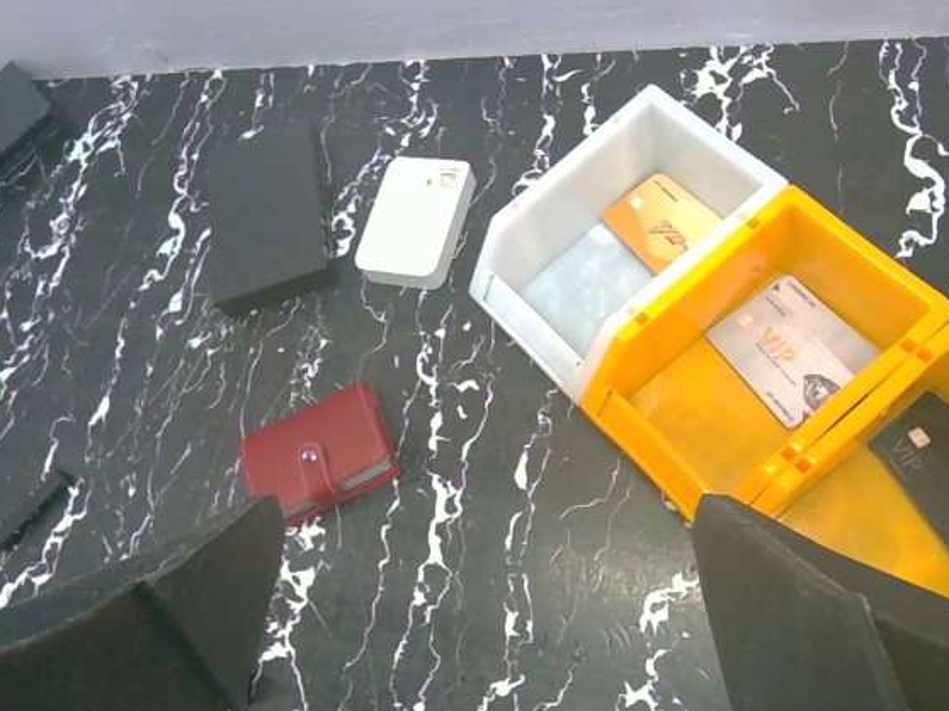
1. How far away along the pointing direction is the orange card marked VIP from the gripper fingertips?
368 millimetres
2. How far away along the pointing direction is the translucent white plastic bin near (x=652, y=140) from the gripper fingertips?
398 millimetres
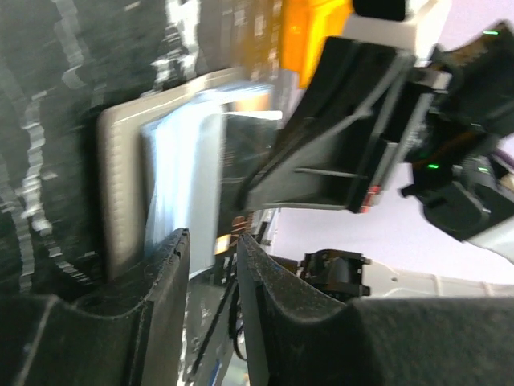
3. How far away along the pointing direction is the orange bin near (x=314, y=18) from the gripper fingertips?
292 millimetres
